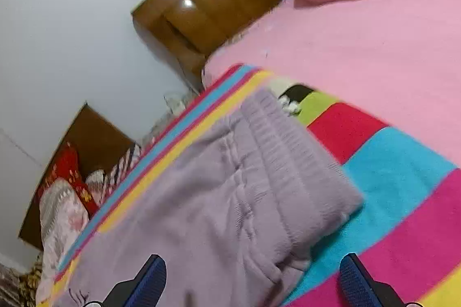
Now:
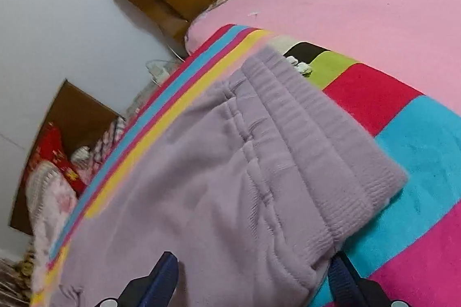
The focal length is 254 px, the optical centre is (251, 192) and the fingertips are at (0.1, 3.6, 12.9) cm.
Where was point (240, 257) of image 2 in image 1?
[224, 257]
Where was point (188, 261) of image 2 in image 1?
[183, 264]
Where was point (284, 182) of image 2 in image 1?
[261, 201]
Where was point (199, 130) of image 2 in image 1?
[202, 159]
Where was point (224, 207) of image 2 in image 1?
[216, 220]
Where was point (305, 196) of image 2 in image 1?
[275, 212]
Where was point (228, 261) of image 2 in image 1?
[215, 262]
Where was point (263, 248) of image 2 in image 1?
[242, 250]
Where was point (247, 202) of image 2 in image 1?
[234, 217]
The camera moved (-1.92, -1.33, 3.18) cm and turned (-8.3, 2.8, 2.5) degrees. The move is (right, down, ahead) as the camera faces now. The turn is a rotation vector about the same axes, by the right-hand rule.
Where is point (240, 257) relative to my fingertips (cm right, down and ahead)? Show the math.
In image 1: (224, 257)
Lens distortion: small
Without the rotation = (224, 257) rotated by (8.3, -2.8, -2.5) degrees = (214, 221)
Parallax in y = 221 - 257 = -36 px
Pixels from centre = 221 - 192 = 29 px
Depth = (focal length × move down - pixels from centre × move ahead) / parallax = (254 × (-1.33) - 29 × 3.18) / (-36) = (-337.82 - 92.22) / (-36) = -430.04 / (-36) = 11.9 cm
Right of the camera = (x - centre x) × depth / focal length = (240 - 251) × 11.9 / 254 = -0.5 cm
Down from the camera = (y - centre y) × depth / focal length = (257 - 192) × 11.9 / 254 = 3.0 cm
From the fingertips = (right, down, depth) - fingertips = (-0.5, 3.0, 11.9) - (0.1, 3.6, 12.9) = (-0.6, -0.6, -1.0) cm
Would the fingertips close on that exact spot? yes
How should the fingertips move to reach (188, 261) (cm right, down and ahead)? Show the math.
In image 1: (183, 264)
Lens distortion: small
Without the rotation = (183, 264) rotated by (8.3, -2.8, -2.5) degrees = (174, 229)
Parallax in y = 229 - 261 = -32 px
Pixels from centre = 229 - 192 = 37 px
Depth = (focal length × move down - pixels from centre × move ahead) / parallax = (254 × (-1.33) - 37 × 3.18) / (-32) = (-337.82 - 117.66) / (-32) = -455.48 / (-32) = 14.2 cm
Right of the camera ≈ -3.7 cm
Down from the camera ≈ 4.0 cm
From the fingertips = (right, down, depth) - fingertips = (-3.7, 4.0, 14.2) - (0.1, 3.6, 12.9) = (-3.8, 0.4, 1.3) cm
Would the fingertips close on that exact spot? maybe
